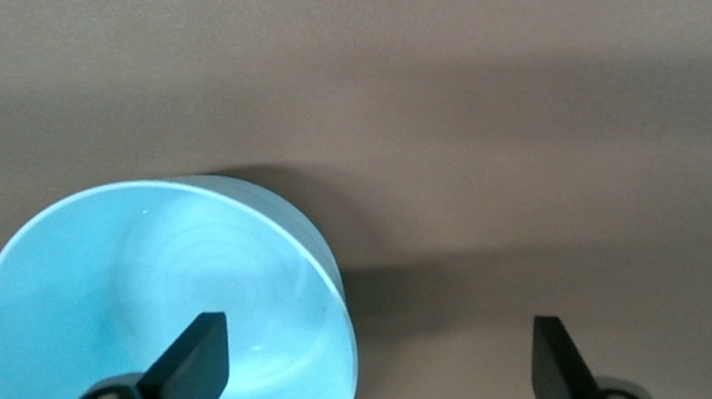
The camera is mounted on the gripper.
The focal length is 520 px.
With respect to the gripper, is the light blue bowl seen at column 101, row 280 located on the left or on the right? left
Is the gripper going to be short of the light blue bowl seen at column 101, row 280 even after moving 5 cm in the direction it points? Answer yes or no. no
